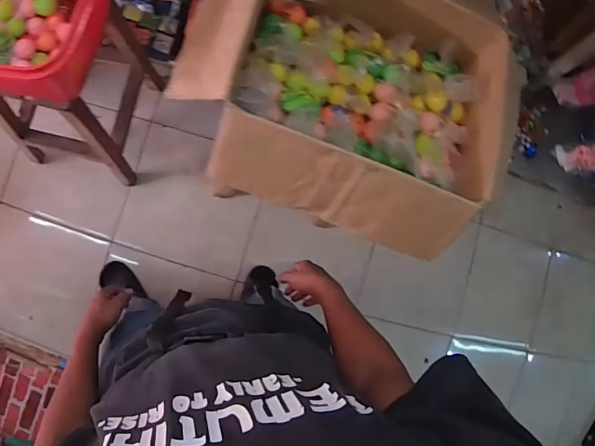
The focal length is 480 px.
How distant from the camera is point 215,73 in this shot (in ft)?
1.967

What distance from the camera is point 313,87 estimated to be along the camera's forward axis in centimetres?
74.5

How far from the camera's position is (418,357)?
1.560 meters

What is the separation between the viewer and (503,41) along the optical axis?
67.4 centimetres

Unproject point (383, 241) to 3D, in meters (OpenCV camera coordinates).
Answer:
(0.134, 0.030, 0.729)

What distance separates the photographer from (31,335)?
4.191ft

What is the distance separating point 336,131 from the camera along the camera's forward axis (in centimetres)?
73.4

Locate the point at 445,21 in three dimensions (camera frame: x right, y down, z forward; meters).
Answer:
(0.269, -0.317, 0.724)

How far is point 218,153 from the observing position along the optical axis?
649 millimetres

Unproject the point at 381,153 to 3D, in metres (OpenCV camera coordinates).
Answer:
(0.138, -0.106, 0.754)

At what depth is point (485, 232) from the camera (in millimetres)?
1636

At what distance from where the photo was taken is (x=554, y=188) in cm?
169.4
